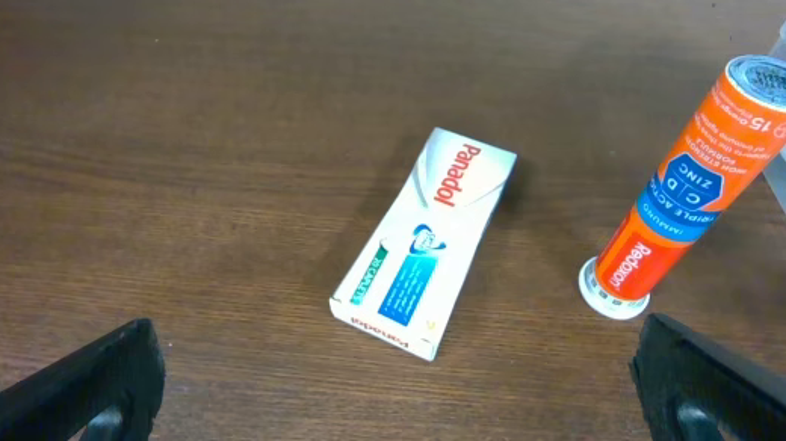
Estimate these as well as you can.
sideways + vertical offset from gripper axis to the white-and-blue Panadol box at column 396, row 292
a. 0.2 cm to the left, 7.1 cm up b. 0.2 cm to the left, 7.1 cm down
b
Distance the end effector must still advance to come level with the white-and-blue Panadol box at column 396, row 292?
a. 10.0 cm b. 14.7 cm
a
